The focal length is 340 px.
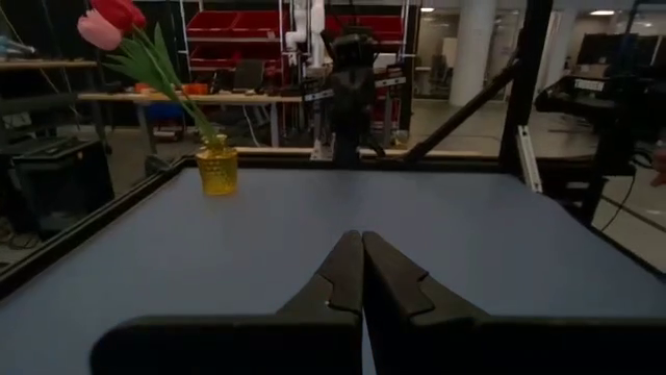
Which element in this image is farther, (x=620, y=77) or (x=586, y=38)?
(x=586, y=38)

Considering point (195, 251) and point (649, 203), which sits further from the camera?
point (649, 203)

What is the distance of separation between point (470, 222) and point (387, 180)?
214mm

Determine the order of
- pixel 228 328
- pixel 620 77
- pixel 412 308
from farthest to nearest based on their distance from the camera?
pixel 620 77
pixel 412 308
pixel 228 328

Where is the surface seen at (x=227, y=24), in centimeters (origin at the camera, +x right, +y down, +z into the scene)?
(-128.6, -198.2, 399.8)

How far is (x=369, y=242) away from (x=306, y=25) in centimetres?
271.1

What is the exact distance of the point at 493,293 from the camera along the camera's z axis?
1.182 feet

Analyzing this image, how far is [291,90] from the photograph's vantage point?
115.06 inches

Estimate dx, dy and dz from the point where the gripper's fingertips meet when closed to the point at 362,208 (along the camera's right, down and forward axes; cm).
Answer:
(3.6, 1.1, 45.1)

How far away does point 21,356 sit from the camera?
28.1cm

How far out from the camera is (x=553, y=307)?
1.115 ft

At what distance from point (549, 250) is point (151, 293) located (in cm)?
49.0

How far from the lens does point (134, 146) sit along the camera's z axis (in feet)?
13.310

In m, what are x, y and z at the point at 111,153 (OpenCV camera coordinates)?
(-2.511, -0.415, 3.758)

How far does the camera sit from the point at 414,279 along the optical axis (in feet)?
0.236

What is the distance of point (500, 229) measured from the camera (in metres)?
0.496

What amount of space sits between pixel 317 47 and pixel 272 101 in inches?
22.72

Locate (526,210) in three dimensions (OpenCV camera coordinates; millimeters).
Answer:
(319, 34, 560)

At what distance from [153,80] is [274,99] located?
2.322 metres

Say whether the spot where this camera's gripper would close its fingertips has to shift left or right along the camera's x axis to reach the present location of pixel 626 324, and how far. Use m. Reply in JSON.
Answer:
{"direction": "right", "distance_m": 0.021}

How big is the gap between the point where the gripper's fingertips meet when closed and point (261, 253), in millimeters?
345

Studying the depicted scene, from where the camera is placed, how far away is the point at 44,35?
395.1 cm

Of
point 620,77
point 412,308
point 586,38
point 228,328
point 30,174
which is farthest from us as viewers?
point 586,38

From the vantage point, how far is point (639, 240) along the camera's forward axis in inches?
81.92

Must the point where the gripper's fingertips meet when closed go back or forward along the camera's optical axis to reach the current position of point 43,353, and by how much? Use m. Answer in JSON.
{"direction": "forward", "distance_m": 0.175}

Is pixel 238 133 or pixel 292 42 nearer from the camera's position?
pixel 292 42

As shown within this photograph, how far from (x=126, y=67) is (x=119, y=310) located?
1.141 ft
